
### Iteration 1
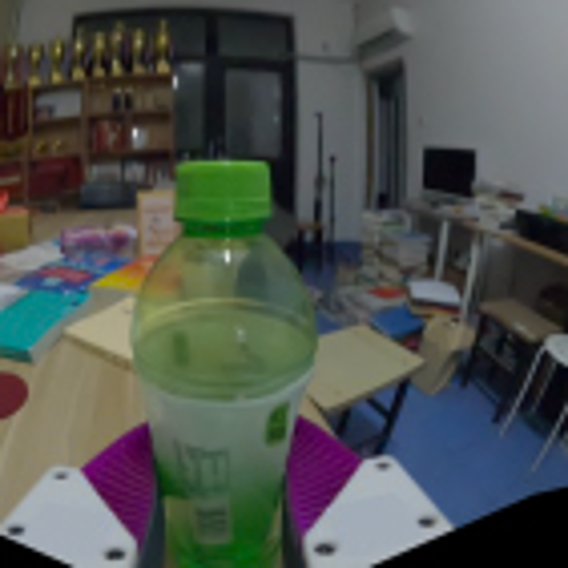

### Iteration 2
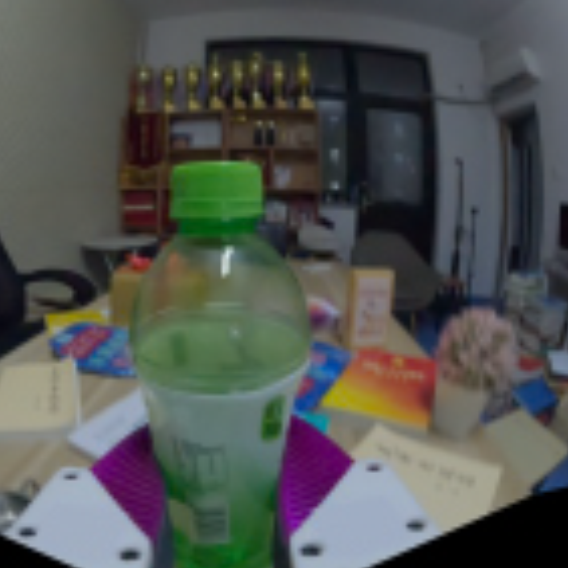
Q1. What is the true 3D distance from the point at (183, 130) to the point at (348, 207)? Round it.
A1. 168 cm

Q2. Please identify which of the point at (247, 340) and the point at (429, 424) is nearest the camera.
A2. The point at (247, 340)

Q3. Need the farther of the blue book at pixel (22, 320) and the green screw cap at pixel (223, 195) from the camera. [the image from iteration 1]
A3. The blue book

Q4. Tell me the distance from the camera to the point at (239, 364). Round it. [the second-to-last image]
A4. 8 cm

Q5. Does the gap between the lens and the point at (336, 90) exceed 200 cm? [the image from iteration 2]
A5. Yes

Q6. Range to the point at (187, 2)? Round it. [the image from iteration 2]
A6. 240 cm

